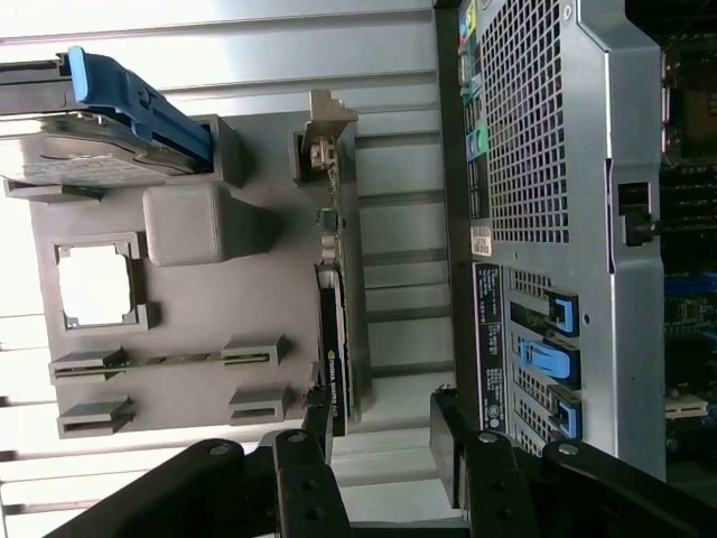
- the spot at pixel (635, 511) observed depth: 8 centimeters.
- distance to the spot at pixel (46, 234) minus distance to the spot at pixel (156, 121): 11 centimeters.
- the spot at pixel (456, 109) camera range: 28 centimeters.
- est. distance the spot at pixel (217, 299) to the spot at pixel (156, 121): 15 centimeters.
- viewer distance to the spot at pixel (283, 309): 30 centimeters.
